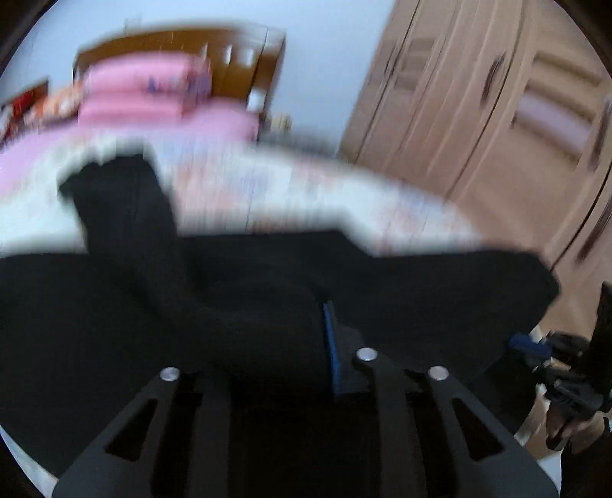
Q1. I need the depth offset of the surface at (x=429, y=118) relative to the floral bedsheet near (x=306, y=192), please. I need it in meters. Just the number.
A1. 0.321

Q2. What's the depth to the surface at (x=191, y=201)? I need it in meters. Just the number.
A2. 0.277

Q3. Find the depth of the surface at (x=203, y=133). I need it in meters. Just the number.
A3. 0.773

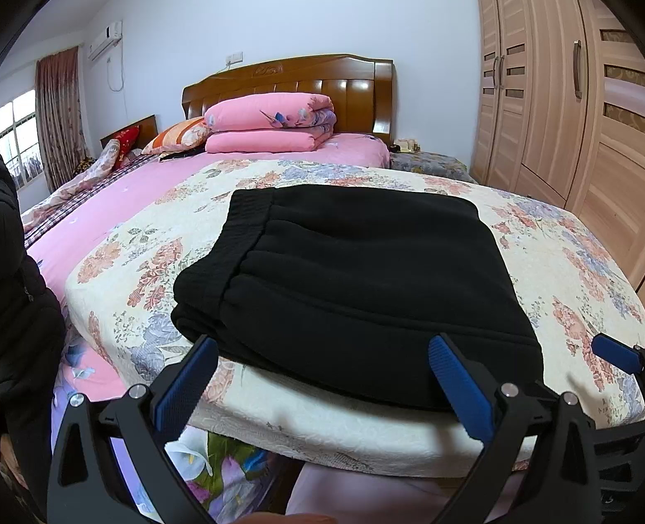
Q4. I need the depth offset of the wooden headboard near (x=292, y=80) relative to the floral cream mat near (x=532, y=250), please. I need it in meters. Just the number.
A4. 1.143

Q5. What's the depth to the pink sheet near (x=118, y=199)? I need it in meters. Just the number.
A5. 0.851

Q6. Find the depth of the surface at (x=201, y=177). I need it in meters. Just the number.
A6. 0.586

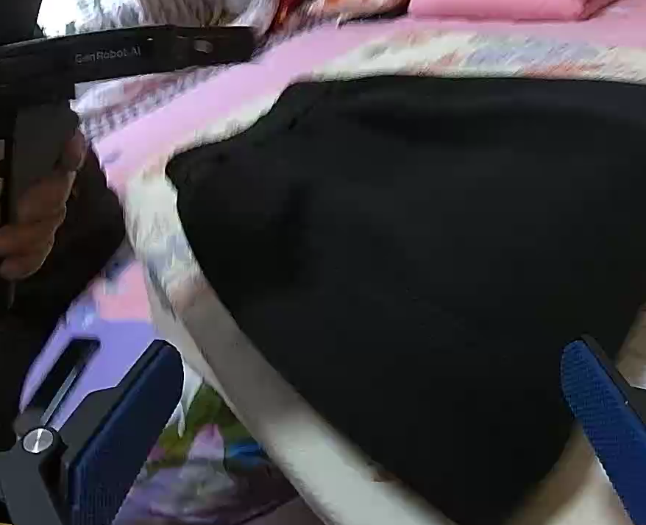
Q7. I need the depth offset of the surface at (x=265, y=83) relative to the surface at (x=73, y=266), please. I need it in meters. Just the number.
A7. 0.587

Q8. What's the depth to the surface at (x=74, y=19)? I need it in meters. Just the number.
A8. 2.932

Q9. Find the depth of the surface at (x=31, y=101). I need it in meters. Just the number.
A9. 0.169

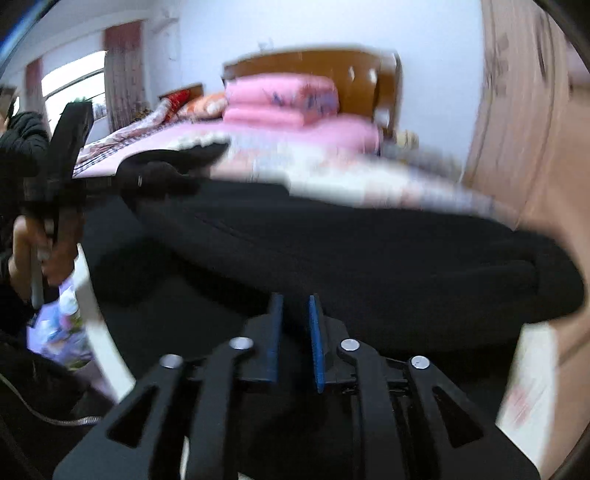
Q10. What's the depth to the wooden headboard near (x=369, y=78)? I need it in meters. Just the number.
A10. 1.183

Q11. Find the depth of the surface at (x=356, y=59). I need it in meters. Just the number.
A11. 1.164

